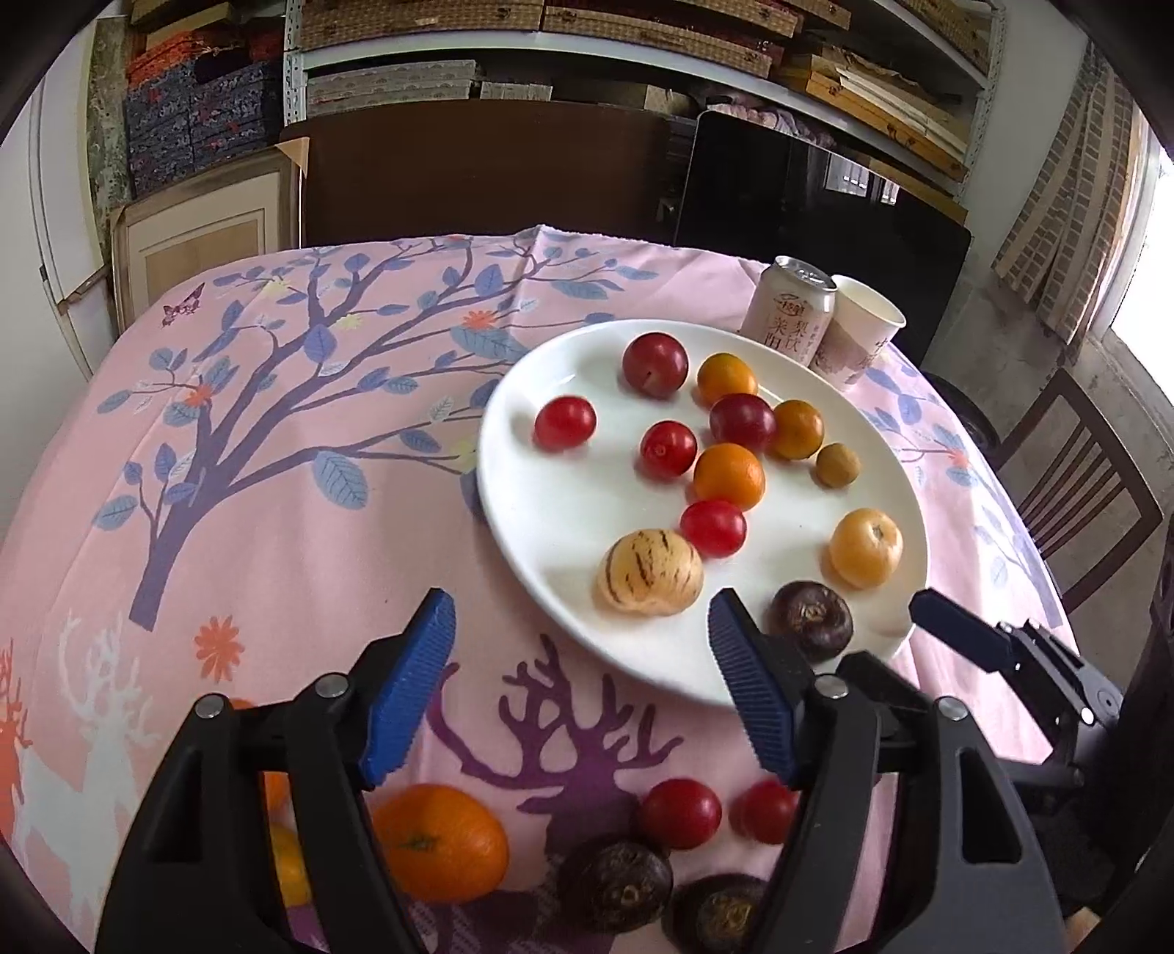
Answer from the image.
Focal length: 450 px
### is the red tomato over 0.8 inches wide
True or false?
True.

### Is the striped melon more than 0.8 inches in width? True or false?
True.

### Of the red tomato and the striped melon, which one is farther from the camera?
The red tomato.

